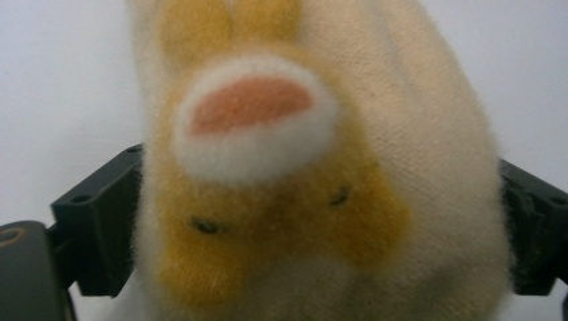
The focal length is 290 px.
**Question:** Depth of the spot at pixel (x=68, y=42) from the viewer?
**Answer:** 4.5 inches

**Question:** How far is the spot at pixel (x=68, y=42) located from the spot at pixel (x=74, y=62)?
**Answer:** 0.4 inches

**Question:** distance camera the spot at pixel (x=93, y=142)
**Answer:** 4.1 inches

